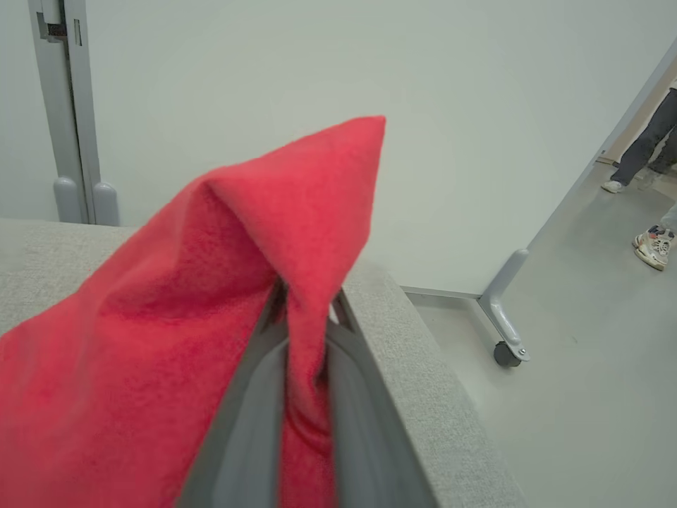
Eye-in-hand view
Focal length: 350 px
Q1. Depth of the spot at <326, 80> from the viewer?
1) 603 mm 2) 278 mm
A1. 1

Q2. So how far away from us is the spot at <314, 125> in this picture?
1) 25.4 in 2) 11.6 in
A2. 1

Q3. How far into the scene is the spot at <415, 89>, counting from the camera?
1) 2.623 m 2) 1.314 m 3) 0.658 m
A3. 3

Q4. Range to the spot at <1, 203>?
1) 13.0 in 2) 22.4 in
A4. 2

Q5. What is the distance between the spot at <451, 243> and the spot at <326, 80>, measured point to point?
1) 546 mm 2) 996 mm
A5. 1

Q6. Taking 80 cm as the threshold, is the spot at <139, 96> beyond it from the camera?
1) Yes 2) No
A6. 2

